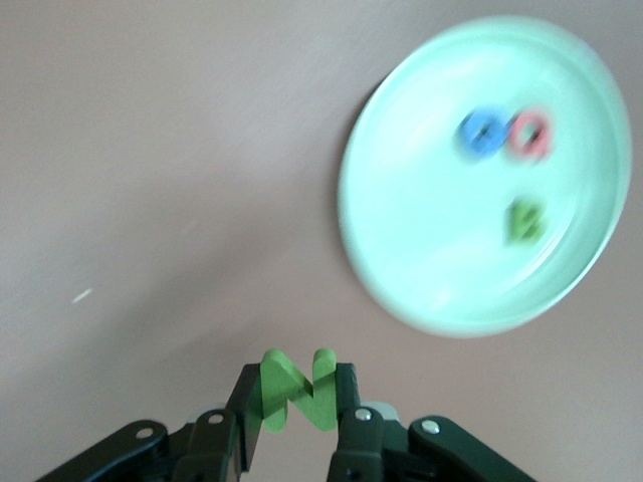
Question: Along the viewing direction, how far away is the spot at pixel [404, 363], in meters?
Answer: 0.295 m

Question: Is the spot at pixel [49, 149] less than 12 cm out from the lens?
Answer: No

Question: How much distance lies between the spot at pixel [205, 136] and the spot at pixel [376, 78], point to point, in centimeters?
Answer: 11.4 cm

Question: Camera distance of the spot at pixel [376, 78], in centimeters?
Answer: 24.9 cm

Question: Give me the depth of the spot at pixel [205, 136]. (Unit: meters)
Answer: 0.240 m

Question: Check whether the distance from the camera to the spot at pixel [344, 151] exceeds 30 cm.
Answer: No

